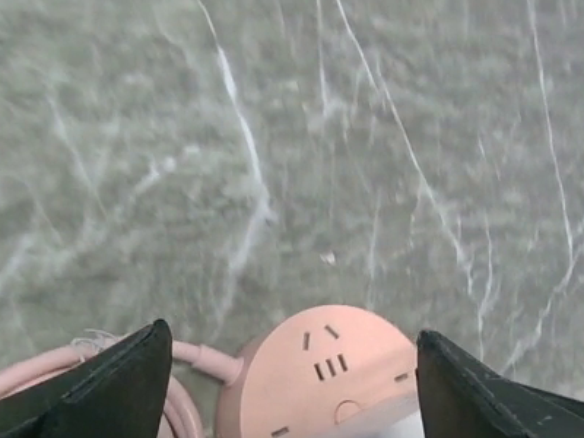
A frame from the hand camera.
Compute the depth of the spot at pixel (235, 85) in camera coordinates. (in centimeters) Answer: 31.8 cm
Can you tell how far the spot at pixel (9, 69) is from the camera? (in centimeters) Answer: 26.5 cm
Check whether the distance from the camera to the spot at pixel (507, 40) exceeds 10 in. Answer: yes
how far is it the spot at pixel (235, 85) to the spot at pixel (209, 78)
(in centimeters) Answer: 1.5 cm
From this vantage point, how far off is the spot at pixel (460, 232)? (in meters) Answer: 0.351 m
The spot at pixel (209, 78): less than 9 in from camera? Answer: no
